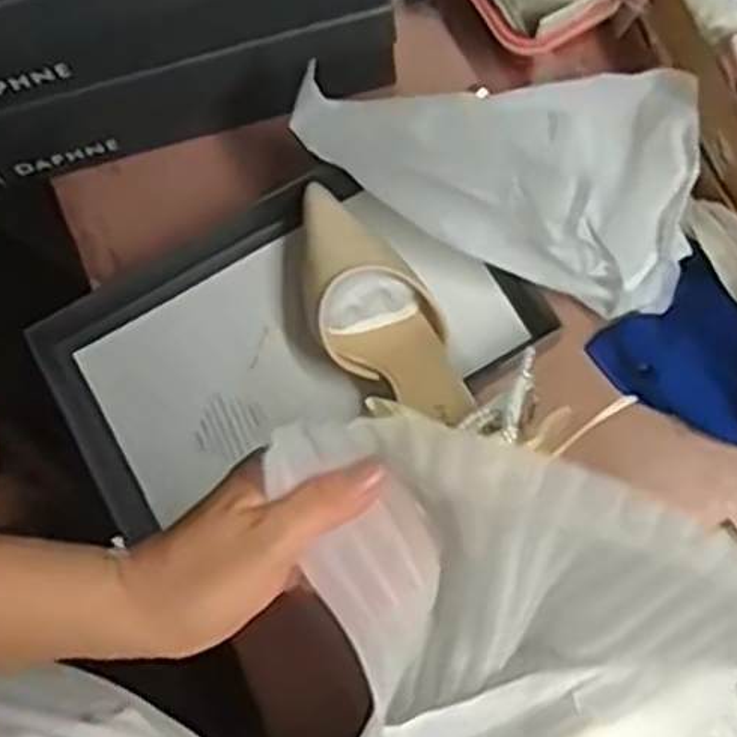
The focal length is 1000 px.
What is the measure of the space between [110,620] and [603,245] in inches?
15.04

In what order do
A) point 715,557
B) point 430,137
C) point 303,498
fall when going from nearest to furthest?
point 715,557 → point 303,498 → point 430,137

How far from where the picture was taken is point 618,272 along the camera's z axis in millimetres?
626

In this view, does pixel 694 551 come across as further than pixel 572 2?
No

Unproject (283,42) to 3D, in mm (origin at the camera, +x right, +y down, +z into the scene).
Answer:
(-56, -217, 655)

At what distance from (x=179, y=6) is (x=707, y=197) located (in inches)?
14.12

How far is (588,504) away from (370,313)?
1.011 feet

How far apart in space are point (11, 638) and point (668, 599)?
254 mm

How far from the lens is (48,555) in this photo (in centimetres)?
40.6

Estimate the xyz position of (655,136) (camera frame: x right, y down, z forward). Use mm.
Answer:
(182, -148, 615)

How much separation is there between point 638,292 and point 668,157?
9.0cm

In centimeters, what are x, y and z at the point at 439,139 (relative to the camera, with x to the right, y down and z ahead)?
(4.0, -12.9, 55.3)

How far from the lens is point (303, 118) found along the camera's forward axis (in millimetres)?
599

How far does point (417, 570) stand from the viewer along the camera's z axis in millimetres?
445

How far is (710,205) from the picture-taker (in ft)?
2.055

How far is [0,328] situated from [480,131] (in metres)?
1.293

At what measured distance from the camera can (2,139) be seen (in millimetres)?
679

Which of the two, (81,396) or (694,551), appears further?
(81,396)

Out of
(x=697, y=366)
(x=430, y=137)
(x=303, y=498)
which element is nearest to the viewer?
(x=303, y=498)

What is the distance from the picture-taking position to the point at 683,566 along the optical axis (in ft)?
1.226

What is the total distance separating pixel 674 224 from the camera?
0.610m

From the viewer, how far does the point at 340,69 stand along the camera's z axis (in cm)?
68.4

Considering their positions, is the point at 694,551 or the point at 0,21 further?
the point at 0,21
